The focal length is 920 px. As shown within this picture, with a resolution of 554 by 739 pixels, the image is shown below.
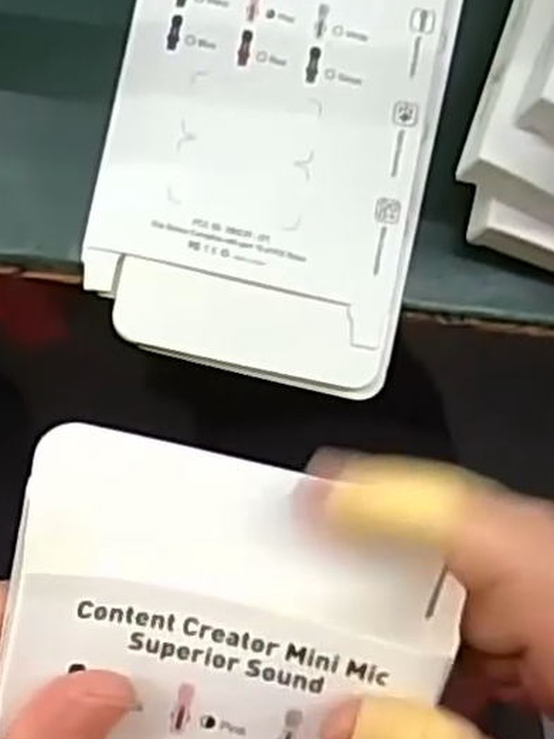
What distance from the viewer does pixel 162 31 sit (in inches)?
13.95

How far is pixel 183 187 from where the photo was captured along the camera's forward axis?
34.4 cm

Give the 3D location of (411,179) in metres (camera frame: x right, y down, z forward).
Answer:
(0.050, -0.071, 0.361)

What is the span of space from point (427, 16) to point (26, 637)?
0.927 feet

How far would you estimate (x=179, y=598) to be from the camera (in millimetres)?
213

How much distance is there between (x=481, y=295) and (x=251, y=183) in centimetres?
10.0

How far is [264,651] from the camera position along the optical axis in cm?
21.4

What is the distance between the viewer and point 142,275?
33.9cm

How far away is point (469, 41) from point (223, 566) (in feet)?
0.828

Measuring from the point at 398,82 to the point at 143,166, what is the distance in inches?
4.06

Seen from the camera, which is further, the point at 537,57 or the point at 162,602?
the point at 537,57

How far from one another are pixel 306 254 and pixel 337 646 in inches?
6.83

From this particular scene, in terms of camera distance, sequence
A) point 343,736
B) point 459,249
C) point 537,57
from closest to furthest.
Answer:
point 343,736 < point 537,57 < point 459,249

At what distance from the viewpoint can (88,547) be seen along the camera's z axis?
208 millimetres

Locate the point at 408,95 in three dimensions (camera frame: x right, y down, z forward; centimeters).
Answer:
(4.9, -10.4, 36.6)

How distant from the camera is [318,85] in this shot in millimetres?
361

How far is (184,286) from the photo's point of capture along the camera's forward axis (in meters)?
0.341

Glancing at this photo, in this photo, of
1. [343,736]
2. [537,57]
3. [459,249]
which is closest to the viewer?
[343,736]

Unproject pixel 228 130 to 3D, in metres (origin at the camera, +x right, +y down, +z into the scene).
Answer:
(-0.019, -0.088, 0.351)

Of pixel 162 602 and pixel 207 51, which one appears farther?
pixel 207 51

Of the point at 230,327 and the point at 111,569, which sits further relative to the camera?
the point at 230,327

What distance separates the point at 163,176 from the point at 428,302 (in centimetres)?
11.2

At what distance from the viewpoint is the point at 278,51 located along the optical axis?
36.0 cm
